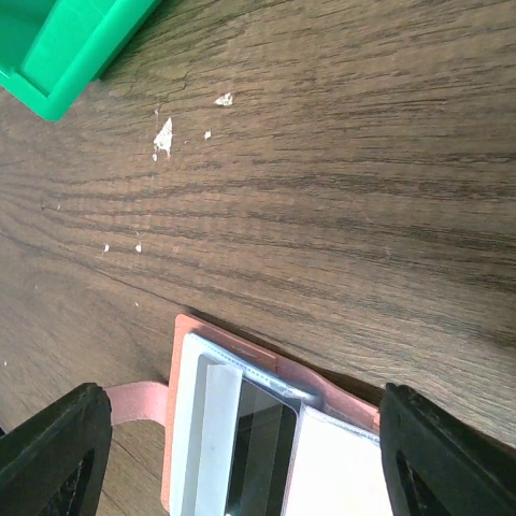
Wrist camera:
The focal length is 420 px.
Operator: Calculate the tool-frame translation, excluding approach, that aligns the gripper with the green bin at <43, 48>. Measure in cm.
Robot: Left by 9.1cm, up by 7.8cm.
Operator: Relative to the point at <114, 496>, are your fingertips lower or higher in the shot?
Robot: Higher.
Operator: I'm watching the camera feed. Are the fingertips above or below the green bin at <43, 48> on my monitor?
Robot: Below.
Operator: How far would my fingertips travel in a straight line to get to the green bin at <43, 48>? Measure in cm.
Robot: 18.2cm.
